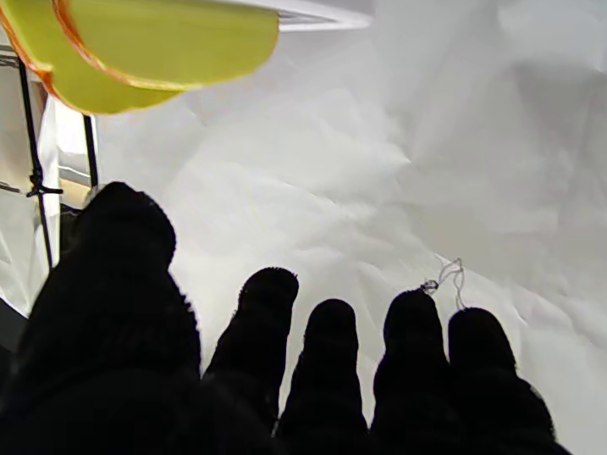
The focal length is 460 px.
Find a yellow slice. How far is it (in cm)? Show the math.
Position in the image: (175, 43)
Opposite edges: (63, 30), (270, 53)
Span in the image = sqrt((270 - 63)^2 + (53 - 30)^2) = 208 px
Real span: about 7.4 cm
Distance from the camera = focal length * real span / span in the image = 460 * 7.4 / 208 = 16.4 cm
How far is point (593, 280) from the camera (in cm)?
60.1
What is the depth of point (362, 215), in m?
0.86
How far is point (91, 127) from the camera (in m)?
1.04
